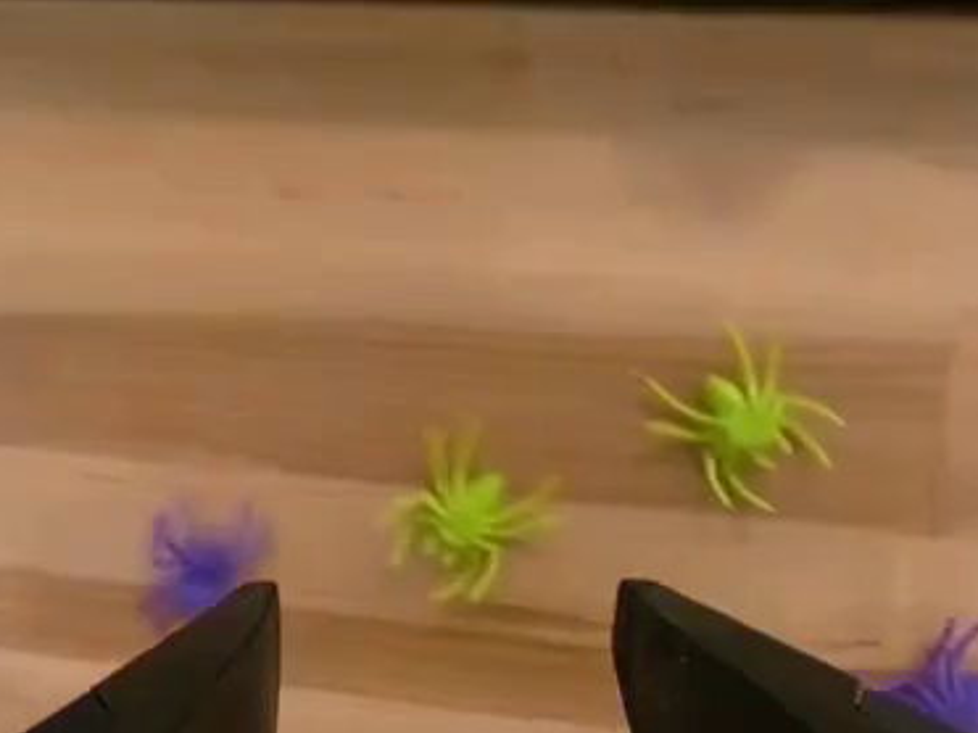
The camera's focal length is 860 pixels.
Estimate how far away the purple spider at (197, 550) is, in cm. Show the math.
True size ≈ 2.8 cm
Endpoints: (147, 588), (251, 511)
Size in pixels = √((251 − 147)² + (588 − 511)²) = 129 px
Depth = focal length × true size / size in pixels = 860 × 2.8 / 129 = 18.7 cm
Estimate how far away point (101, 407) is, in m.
0.180
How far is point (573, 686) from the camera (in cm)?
16.8
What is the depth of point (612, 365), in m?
0.166
